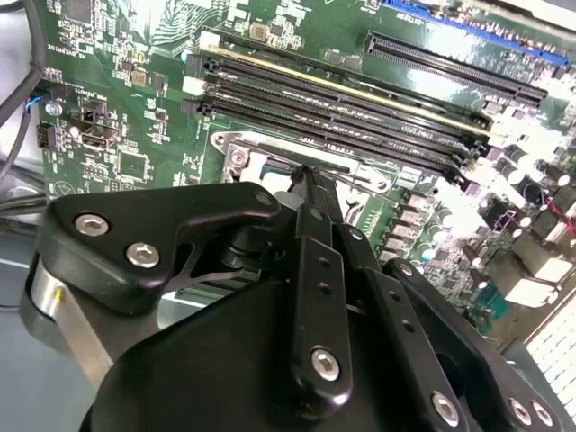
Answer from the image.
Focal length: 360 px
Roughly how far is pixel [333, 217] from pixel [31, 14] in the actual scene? 16.2 cm
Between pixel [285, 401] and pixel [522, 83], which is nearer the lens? pixel [285, 401]
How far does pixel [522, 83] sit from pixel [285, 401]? 18.1 cm
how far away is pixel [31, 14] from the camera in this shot 15.9 cm
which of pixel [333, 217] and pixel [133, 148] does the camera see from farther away pixel [133, 148]
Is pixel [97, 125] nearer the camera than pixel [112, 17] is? no
